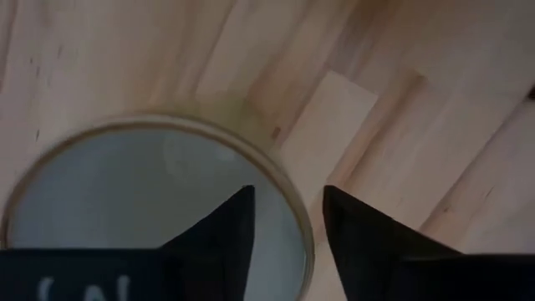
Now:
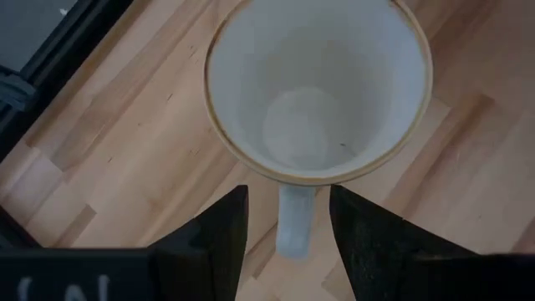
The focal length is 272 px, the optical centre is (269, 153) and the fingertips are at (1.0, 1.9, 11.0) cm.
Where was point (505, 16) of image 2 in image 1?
out of view
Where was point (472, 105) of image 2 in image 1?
[403, 88]
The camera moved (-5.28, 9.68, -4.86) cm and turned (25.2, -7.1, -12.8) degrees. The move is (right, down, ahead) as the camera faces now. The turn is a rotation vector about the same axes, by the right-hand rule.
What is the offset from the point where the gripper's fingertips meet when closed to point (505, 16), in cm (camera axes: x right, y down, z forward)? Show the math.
Same point in image 1: out of view, so can't triangulate
Depth ~ 22.4 cm
Right of the camera ~ 19.7 cm
Down from the camera ~ -11.4 cm
Offset = (right, down, depth) - fingertips = (19.7, -11.4, 22.4) - (1.0, 1.9, 11.0) = (18.7, -13.3, 11.4) cm
Between the fingers? no
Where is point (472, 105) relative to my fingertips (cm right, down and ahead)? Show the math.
Same point in image 1: (403, 88)
Lens distortion: small
With the camera's turn undone = (403, 88) rotated by (-25.2, 7.1, 12.8) degrees = (449, 247)
Shift in y = 247 - 105 = 142 px
Pixels from centre = 247 - 153 = 94 px
Depth = (focal length * move down - pixels from centre * move ahead) / shift = (272 * 9.68 - 94 * (-4.86)) / 142 = (2632.96 - (-456.84)) / 142 = 3089.8 / 142 = 21.8 cm
Right of the camera ~ 16.5 cm
Down from the camera ~ -3.9 cm
Offset = (right, down, depth) - fingertips = (16.5, -3.9, 21.8) - (1.0, 1.9, 11.0) = (15.5, -5.8, 10.8) cm
Between the fingers? no
